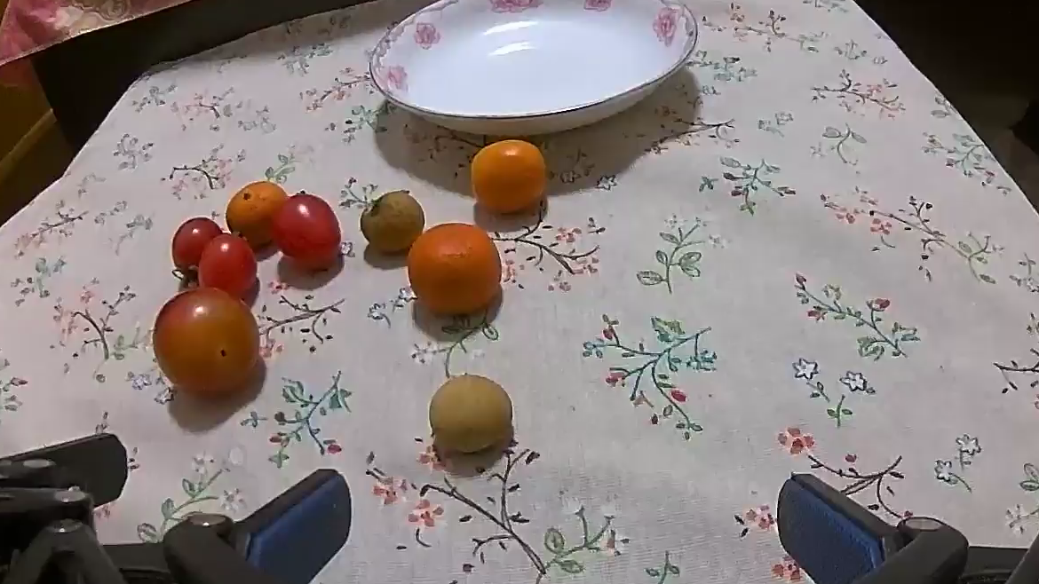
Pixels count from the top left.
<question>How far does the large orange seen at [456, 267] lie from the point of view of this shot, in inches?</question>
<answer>9.3 inches or so.</answer>
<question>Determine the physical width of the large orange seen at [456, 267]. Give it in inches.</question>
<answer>Just about 1.4 inches.</answer>
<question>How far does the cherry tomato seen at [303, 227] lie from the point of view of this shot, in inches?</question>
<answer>About 10.3 inches from the camera.</answer>
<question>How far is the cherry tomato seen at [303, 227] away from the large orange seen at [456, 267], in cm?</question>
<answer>Straight line: 7.8 centimetres.</answer>
